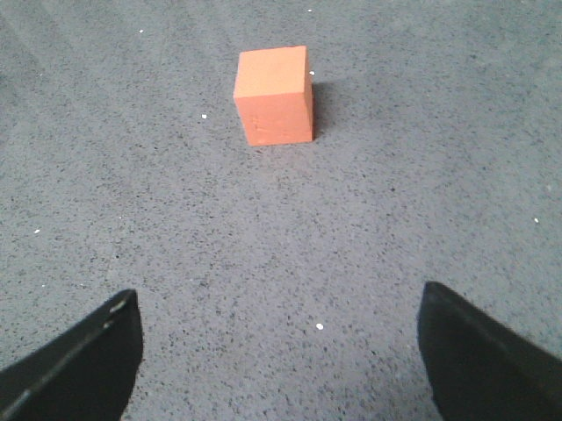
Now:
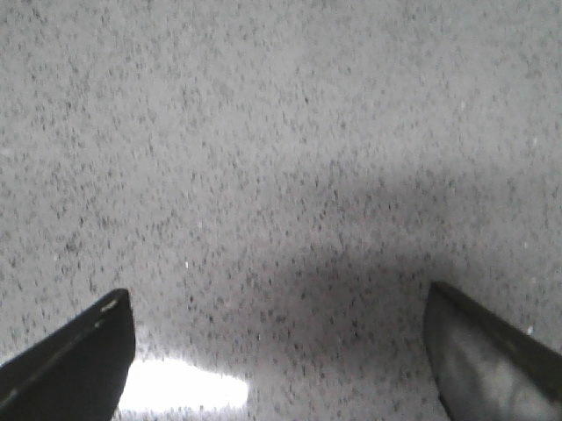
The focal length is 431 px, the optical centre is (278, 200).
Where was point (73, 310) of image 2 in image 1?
[205, 329]
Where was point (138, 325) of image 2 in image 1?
[250, 337]
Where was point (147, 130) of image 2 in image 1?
[255, 204]
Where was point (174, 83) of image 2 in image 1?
[272, 174]
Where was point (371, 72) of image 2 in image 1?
[414, 152]
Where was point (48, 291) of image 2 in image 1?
[187, 315]
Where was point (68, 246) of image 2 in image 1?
[201, 283]
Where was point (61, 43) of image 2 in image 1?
[200, 159]
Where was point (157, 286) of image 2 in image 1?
[264, 308]
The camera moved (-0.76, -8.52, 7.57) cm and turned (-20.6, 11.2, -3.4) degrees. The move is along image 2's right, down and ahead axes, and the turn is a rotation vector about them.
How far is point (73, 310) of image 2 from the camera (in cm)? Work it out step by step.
Match in image 1: (205, 329)
Lens distortion: small
Without the rotation = (205, 329) rotated by (20.6, -11.2, 3.4) degrees = (115, 165)
Shift in y = 165 - 310 = -145 px
Pixels from centre = 165 - 200 = -35 px
Depth = (focal length · move down - pixels from centre · move ahead) / shift = (431 · (-8.52) - (-35) · 7.57) / (-145) = (-3672.12 - (-264.95)) / (-145) = -3407.17 / (-145) = 23.5 cm
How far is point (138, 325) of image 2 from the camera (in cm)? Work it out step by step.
Match in image 1: (250, 337)
Lens distortion: small
Without the rotation = (250, 337) rotated by (20.6, -11.2, 3.4) degrees = (162, 175)
Shift in y = 175 - 325 = -150 px
Pixels from centre = 175 - 200 = -25 px
Depth = (focal length · move down - pixels from centre · move ahead) / shift = (431 · (-8.52) - (-25) · 7.57) / (-150) = (-3672.12 - (-189.25)) / (-150) = -3482.87 / (-150) = 23.2 cm
